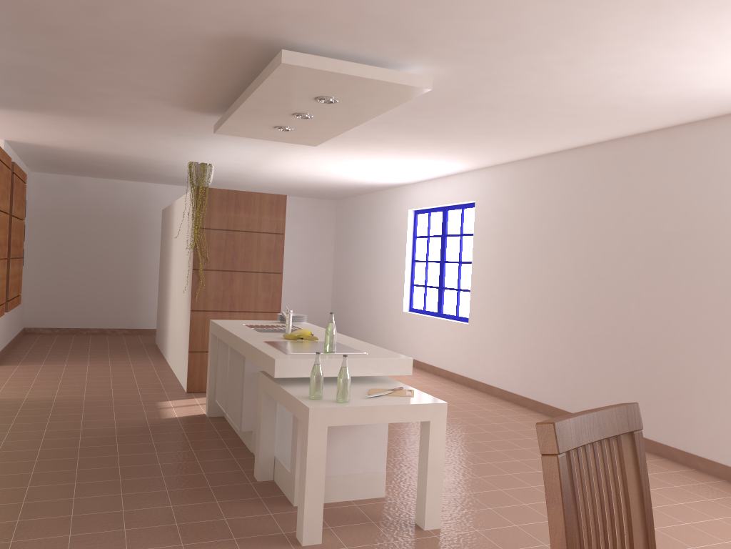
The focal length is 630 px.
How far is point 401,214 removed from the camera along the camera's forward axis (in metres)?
9.12

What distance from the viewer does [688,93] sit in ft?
13.0

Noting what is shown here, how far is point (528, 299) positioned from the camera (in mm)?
6343

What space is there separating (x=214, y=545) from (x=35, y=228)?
838 centimetres

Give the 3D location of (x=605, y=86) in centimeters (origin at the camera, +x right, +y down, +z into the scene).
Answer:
(148, -116, 390)

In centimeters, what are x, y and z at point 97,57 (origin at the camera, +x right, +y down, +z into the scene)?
(-163, -132, 385)

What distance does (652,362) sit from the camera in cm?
490

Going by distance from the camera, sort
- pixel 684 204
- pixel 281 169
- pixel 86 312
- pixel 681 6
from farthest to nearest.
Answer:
pixel 86 312 > pixel 281 169 > pixel 684 204 > pixel 681 6

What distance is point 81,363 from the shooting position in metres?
7.45

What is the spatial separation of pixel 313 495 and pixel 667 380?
10.2ft

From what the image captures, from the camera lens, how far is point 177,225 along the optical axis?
24.6 ft

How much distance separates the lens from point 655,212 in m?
4.94

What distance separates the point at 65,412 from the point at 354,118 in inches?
130

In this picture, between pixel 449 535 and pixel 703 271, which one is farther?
pixel 703 271

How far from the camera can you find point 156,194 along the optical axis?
34.3ft

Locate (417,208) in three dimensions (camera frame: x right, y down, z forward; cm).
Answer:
(71, -90, 867)

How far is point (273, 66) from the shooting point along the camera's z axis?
3.49 m

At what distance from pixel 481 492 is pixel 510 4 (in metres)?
2.69

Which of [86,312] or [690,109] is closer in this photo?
[690,109]

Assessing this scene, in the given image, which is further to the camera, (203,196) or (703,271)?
(203,196)

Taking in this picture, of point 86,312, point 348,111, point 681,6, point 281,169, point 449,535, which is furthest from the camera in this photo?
point 86,312

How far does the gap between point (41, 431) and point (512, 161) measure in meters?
5.01

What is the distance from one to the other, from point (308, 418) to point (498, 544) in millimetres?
1124
